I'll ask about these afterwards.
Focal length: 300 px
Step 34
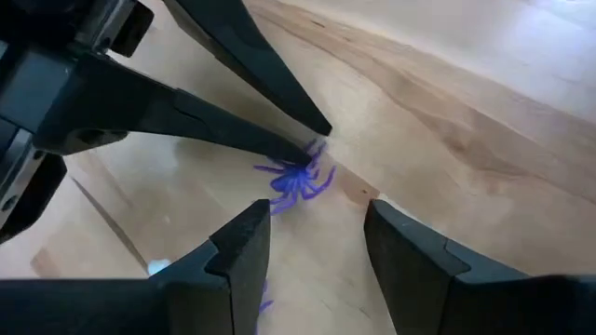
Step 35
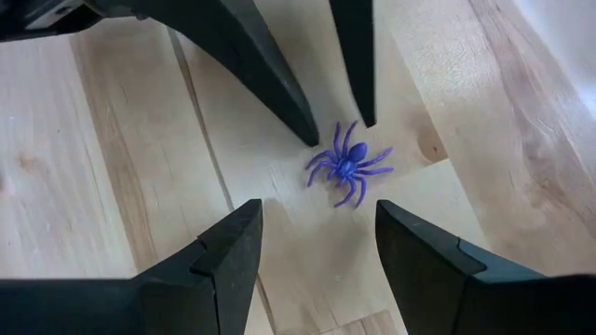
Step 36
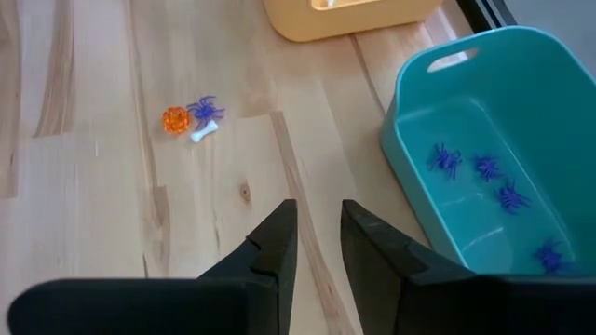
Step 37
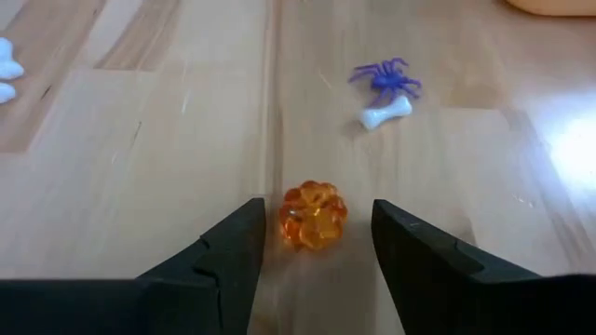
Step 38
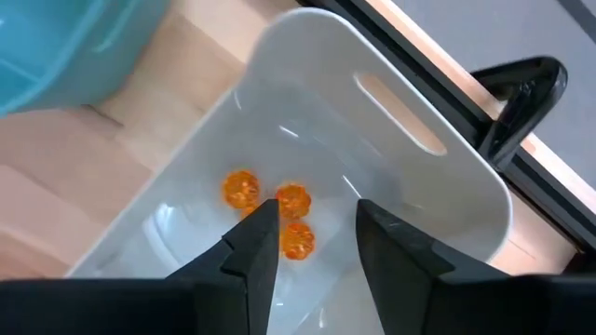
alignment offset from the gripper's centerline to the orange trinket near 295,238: left 10 mm; down 55 mm
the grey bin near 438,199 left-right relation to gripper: right
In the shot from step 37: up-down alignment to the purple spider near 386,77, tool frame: up 44 mm
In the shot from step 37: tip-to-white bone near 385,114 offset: right 29 mm; up 29 mm; forward 38 mm
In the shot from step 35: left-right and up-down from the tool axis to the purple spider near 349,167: right 11 mm; up 13 mm
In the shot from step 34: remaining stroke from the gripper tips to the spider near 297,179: 14 mm
